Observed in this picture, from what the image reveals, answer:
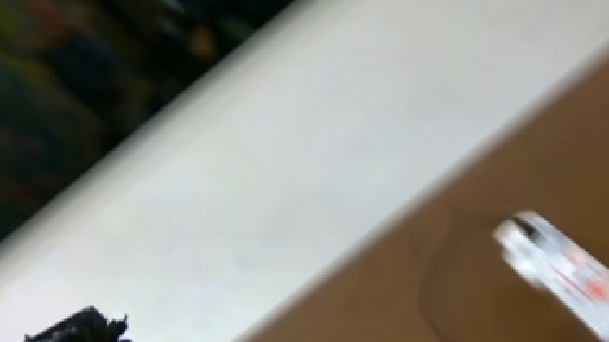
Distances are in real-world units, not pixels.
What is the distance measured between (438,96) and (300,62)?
0.773ft

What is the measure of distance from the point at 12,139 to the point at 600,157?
1027 mm

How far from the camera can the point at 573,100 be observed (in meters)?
0.836

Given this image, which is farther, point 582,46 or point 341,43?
point 582,46

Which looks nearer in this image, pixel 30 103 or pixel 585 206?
pixel 585 206

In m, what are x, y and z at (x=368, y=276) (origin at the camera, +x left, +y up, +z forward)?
(-0.108, -0.172, 0.864)

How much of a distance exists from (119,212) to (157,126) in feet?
0.462

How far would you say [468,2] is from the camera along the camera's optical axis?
0.786 meters

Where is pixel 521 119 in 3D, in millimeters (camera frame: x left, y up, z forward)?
(-380, 89, 884)

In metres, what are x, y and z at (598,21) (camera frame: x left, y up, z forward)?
(-0.500, 0.254, 0.841)

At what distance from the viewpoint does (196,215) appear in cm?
83.5

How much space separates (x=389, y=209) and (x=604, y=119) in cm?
37.2

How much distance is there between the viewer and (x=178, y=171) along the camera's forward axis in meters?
0.802

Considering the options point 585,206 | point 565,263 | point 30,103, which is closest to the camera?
point 565,263

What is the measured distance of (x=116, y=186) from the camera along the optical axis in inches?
31.34

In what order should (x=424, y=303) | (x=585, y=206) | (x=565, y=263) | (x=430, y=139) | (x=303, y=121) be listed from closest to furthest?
(x=565, y=263)
(x=585, y=206)
(x=424, y=303)
(x=303, y=121)
(x=430, y=139)

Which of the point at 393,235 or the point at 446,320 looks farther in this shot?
the point at 393,235

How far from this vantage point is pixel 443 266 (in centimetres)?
77.5

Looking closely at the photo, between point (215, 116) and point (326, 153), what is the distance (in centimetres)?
18.0

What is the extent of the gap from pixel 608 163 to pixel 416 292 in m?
0.332

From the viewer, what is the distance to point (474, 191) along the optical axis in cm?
84.0

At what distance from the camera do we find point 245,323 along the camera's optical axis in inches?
36.73

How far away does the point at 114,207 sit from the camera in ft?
2.639
